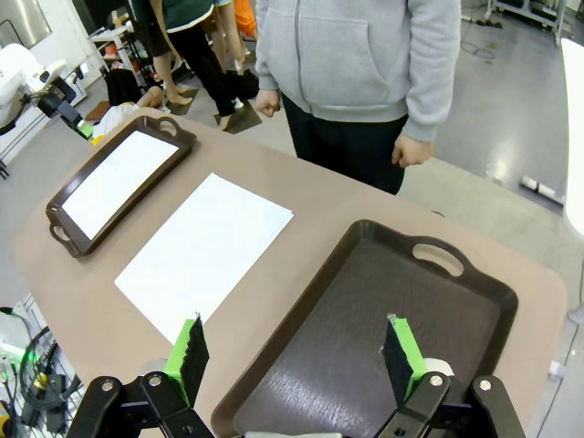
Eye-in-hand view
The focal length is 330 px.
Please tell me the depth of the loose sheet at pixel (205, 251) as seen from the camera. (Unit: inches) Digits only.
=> 22.1
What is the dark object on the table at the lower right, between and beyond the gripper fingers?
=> It is a large brown tray with handles.
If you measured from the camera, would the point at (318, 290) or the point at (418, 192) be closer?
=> point at (318, 290)
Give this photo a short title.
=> Trays and paper on a table
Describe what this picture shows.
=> A gripper with green-marked fingers reaches over a tan table holding two brown trays and white paper, while a person in a grey hoodie stands on the far side.
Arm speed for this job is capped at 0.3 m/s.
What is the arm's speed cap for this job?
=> 0.3 m/s
